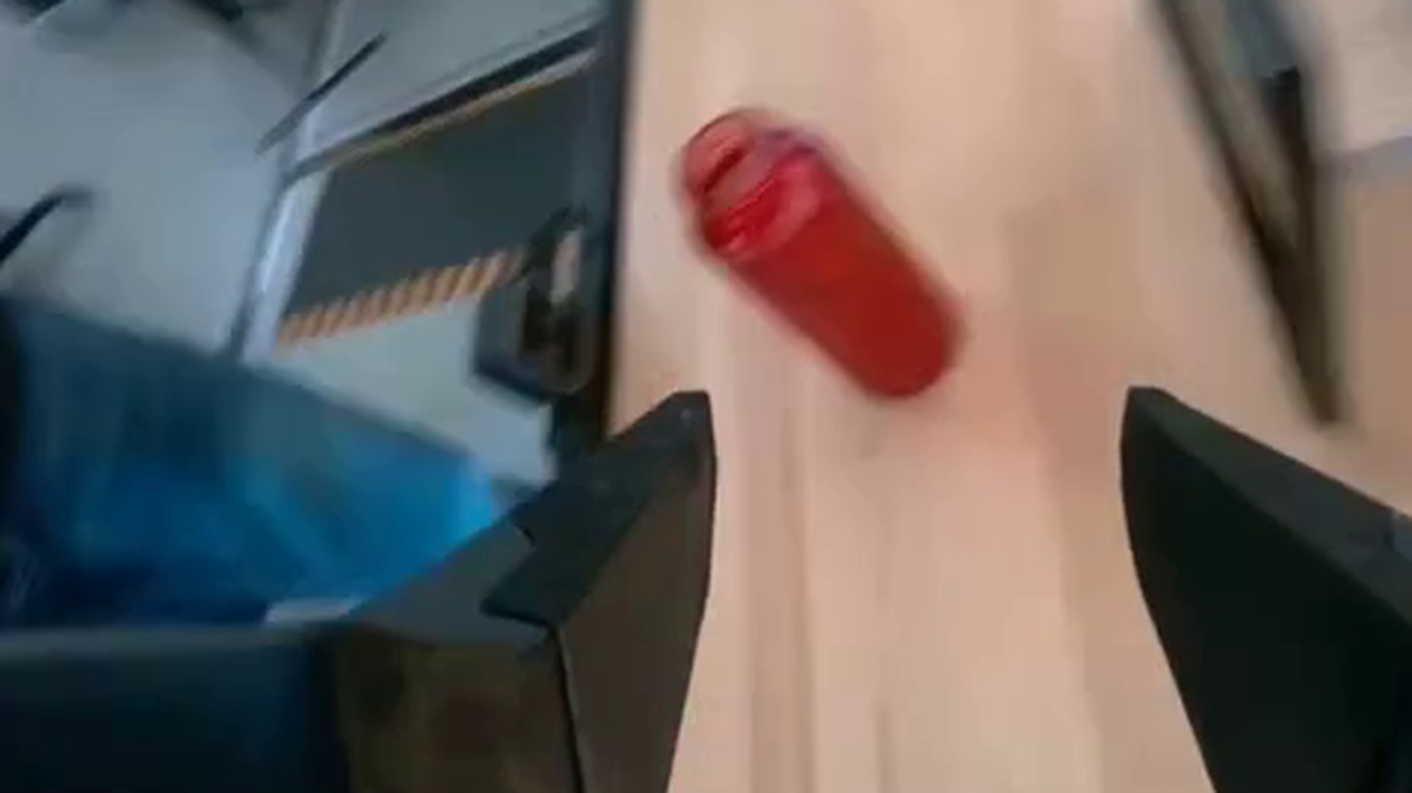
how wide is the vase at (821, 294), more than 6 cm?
No.
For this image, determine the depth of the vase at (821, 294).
Approximately 31.6 cm.
